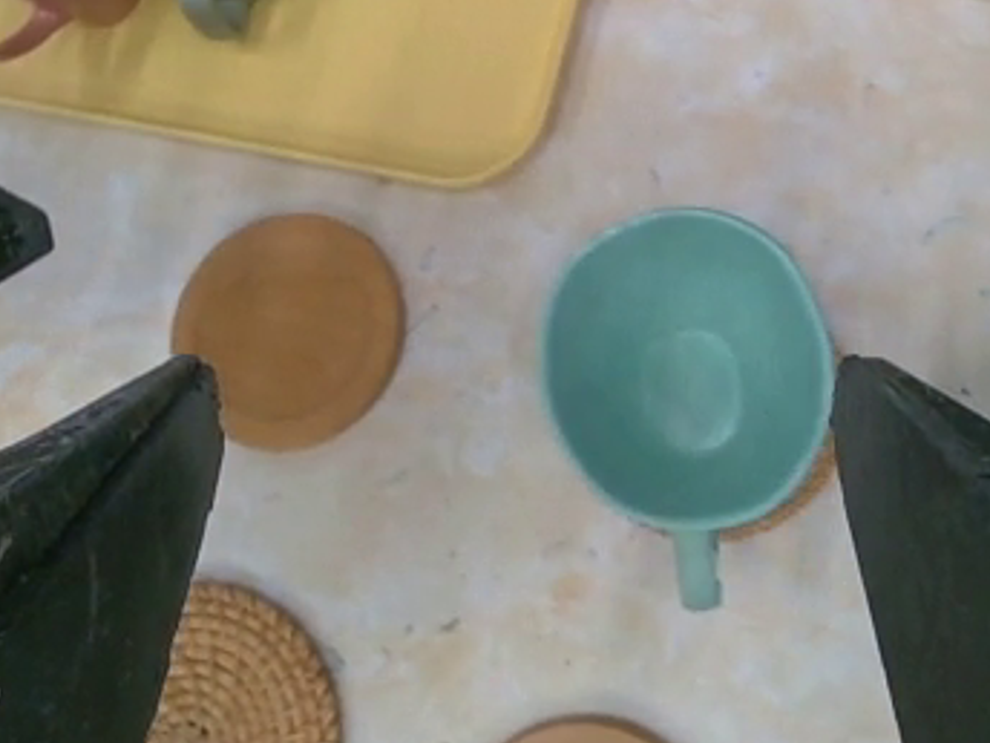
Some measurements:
Question: Suppose the picture is shown in a mirror. Does the teal cup then appear on the right?
Answer: no

Question: To remove the teal cup from the shot by discarding one half, right or left, which half goes?
Answer: right

